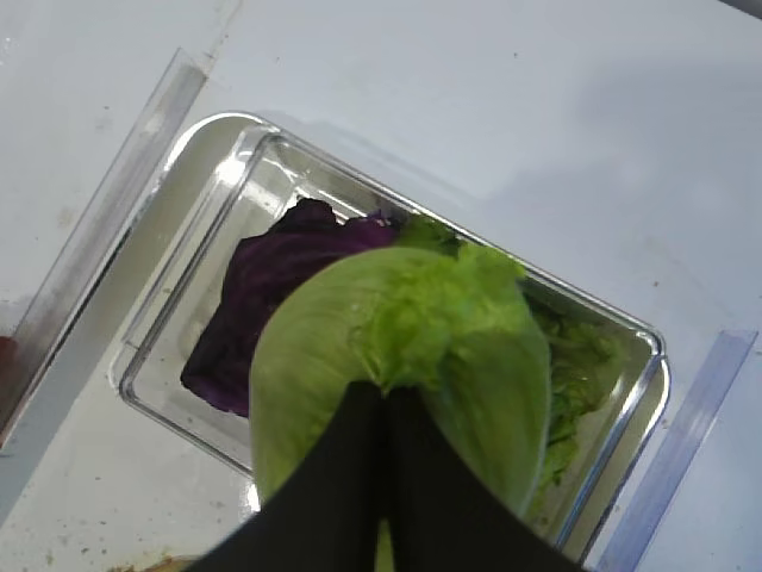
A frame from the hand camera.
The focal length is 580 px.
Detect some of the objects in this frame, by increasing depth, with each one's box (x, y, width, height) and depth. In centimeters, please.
- leafy green lettuce: [395, 214, 228, 304]; 25.2 cm
- purple cabbage leaf: [181, 199, 215, 217]; 25.8 cm
- clear plastic strip: [597, 330, 160, 242]; 27.7 cm
- clear plastic container: [111, 113, 558, 445]; 30.6 cm
- clear plastic strip: [0, 51, 206, 397]; 31.1 cm

